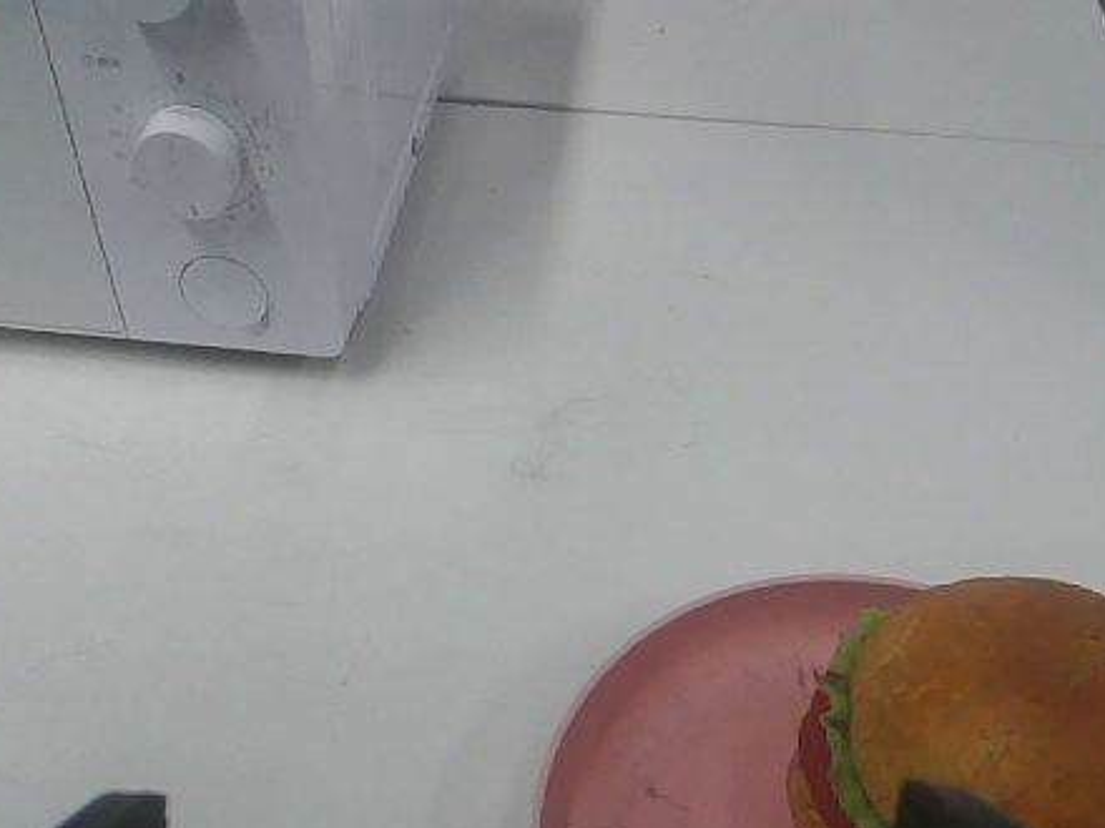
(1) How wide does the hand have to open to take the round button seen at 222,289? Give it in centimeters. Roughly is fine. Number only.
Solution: 4
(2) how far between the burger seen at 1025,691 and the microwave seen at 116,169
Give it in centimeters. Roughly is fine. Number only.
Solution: 37
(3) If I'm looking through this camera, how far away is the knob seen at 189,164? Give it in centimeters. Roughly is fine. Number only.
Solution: 45
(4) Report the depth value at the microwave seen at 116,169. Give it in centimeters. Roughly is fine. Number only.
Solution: 47
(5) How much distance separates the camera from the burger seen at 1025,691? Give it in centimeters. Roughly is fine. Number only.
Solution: 31
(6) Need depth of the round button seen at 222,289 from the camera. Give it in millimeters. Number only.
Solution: 508
